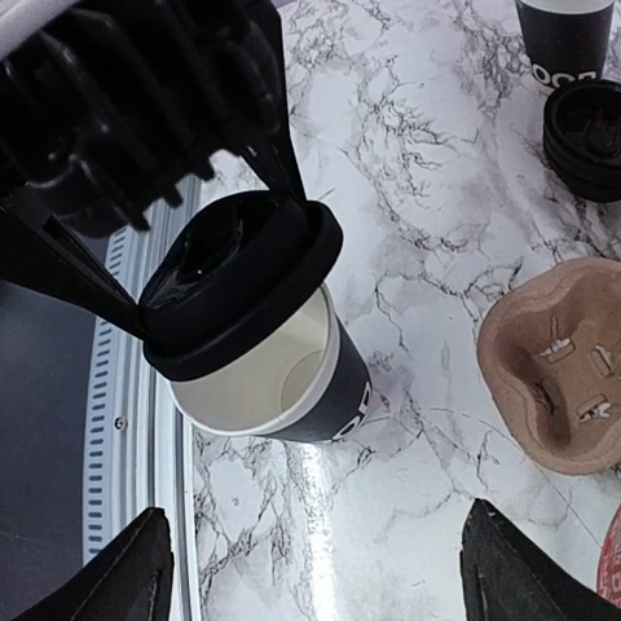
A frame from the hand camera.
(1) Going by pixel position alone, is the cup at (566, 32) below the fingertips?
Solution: no
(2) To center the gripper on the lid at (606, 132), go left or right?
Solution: right
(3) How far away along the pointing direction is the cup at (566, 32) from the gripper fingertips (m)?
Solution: 0.24
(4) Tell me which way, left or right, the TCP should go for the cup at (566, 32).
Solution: right
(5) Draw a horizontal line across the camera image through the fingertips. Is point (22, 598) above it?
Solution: no
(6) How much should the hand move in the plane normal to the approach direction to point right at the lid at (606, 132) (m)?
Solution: 0.20 to the right / 0.09 up
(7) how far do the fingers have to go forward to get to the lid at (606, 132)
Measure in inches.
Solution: 8
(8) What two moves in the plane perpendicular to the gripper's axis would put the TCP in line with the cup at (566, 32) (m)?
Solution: 0.18 to the right / 0.16 up
